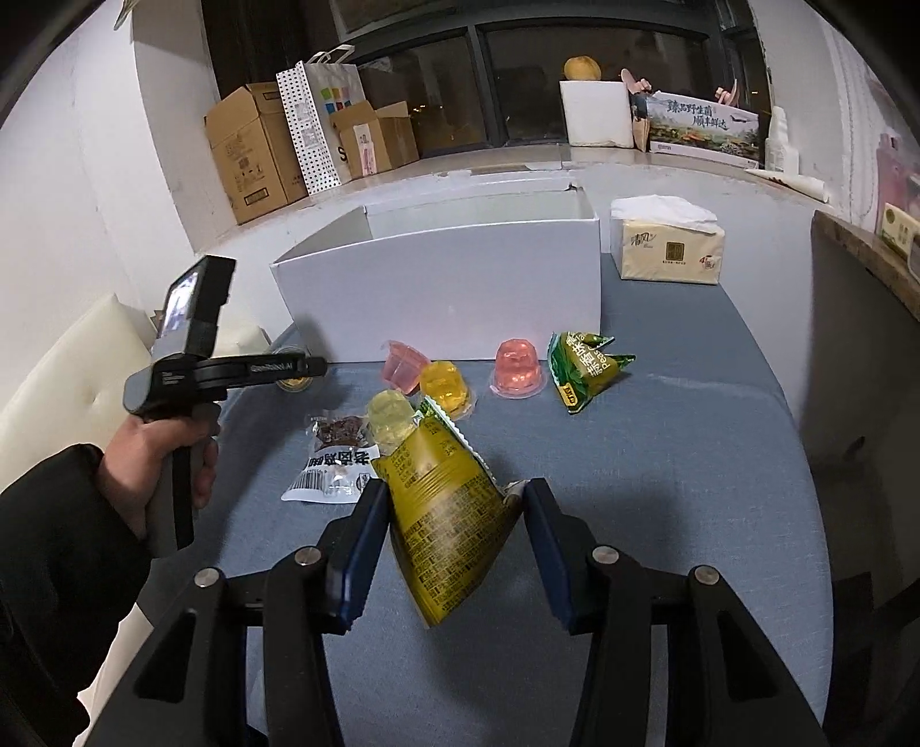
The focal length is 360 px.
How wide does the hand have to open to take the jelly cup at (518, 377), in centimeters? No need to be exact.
Approx. 4 cm.
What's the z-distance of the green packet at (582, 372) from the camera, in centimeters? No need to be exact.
Approx. 23 cm.
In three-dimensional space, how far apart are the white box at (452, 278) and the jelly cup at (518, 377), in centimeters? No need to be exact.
Approx. 9 cm.
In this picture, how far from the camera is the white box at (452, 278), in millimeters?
Approx. 256 mm.
